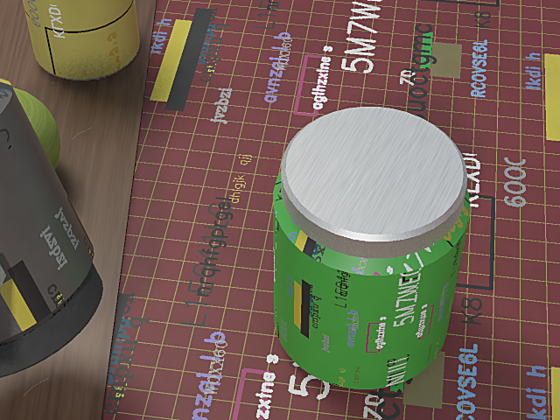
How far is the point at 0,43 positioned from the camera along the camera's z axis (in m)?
0.702

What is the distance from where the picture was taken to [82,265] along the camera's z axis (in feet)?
1.515

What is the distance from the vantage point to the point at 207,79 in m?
0.683

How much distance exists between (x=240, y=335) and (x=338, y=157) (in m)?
0.123

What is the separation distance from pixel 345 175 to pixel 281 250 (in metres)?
0.046

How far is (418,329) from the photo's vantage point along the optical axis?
0.501m

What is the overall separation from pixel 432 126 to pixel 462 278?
0.117 metres

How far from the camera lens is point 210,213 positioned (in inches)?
24.02

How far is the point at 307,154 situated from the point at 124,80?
23.1 centimetres

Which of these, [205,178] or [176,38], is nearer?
[205,178]

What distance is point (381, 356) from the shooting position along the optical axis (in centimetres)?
50.7

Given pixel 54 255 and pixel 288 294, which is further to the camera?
pixel 288 294

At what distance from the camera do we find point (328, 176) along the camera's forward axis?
18.59 inches

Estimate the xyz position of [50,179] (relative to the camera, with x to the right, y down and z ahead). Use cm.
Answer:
(-9.4, -1.2, 45.0)

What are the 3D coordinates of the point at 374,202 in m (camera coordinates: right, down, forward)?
(0.039, -0.003, 0.462)

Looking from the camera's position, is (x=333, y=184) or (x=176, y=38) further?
(x=176, y=38)

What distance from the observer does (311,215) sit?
45.8 cm
